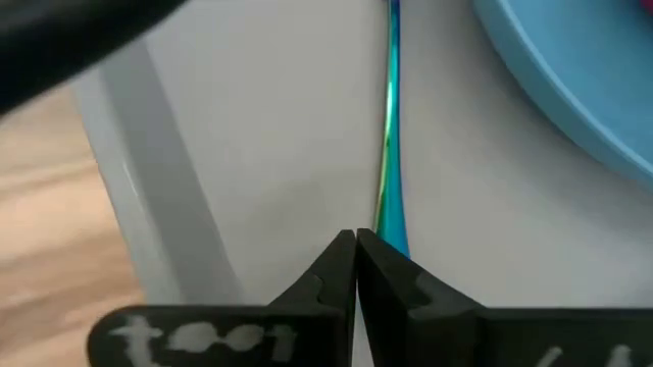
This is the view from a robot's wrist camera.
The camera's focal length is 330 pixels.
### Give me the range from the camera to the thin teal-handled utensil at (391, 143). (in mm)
128mm

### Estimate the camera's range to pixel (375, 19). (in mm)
137mm

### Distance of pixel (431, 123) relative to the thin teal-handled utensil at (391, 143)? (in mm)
19mm

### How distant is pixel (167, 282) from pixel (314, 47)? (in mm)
103mm

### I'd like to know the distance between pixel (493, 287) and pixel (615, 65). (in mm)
108mm

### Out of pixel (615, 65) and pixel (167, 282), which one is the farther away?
Pixel (615, 65)

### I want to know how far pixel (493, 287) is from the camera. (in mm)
126mm

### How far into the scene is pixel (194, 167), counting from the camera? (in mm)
118mm

